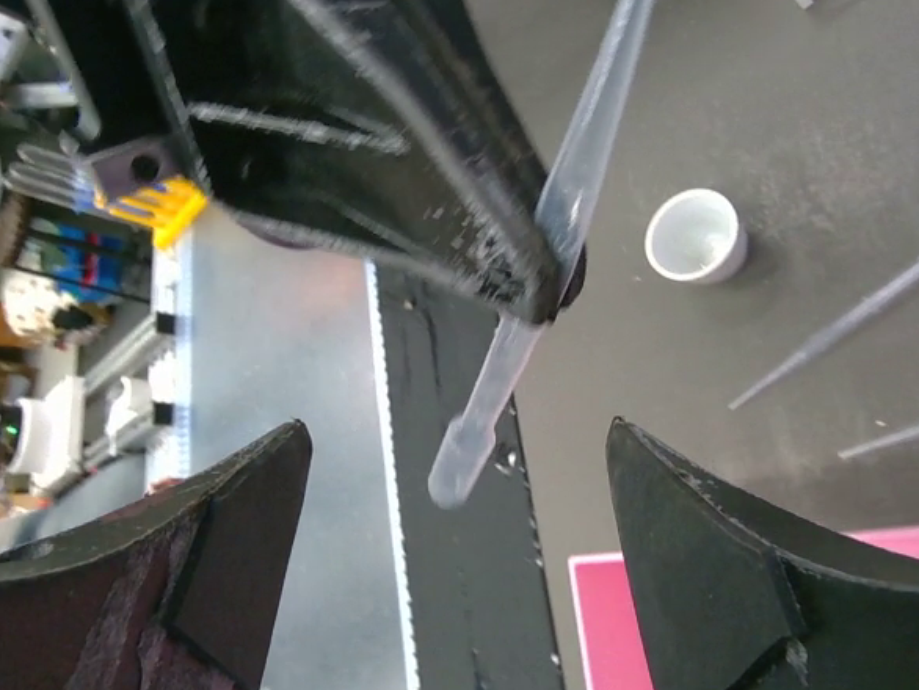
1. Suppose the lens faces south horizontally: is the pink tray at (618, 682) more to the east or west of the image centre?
west
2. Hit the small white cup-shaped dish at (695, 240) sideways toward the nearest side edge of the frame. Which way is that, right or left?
right
